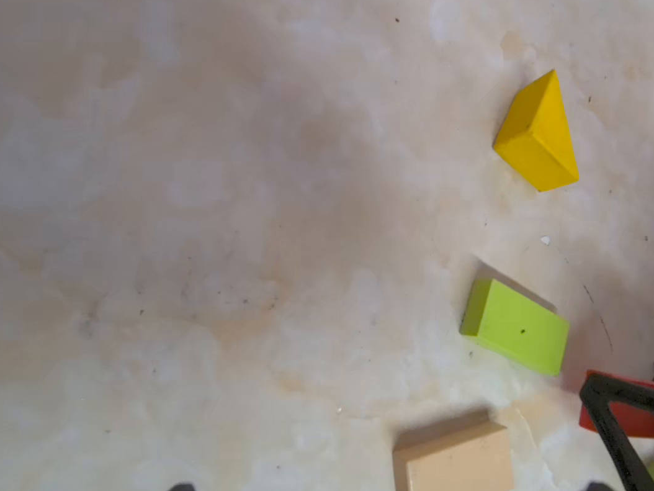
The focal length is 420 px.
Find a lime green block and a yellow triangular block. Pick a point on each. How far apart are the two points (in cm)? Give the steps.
Lime green block: pixel (510, 323), depth ≈ 21.5 cm
Yellow triangular block: pixel (535, 147), depth ≈ 21.9 cm
Gap across the image ≈ 8.7 cm
Depth gap = 21.9 - 21.5 = 0.4 cm
Straight-line distance = √(gap across the image² + depth gap²) = √(8.7² + 0.4²) = 8.7 cm
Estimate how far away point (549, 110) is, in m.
0.218
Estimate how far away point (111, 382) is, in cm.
14.8
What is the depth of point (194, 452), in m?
0.158
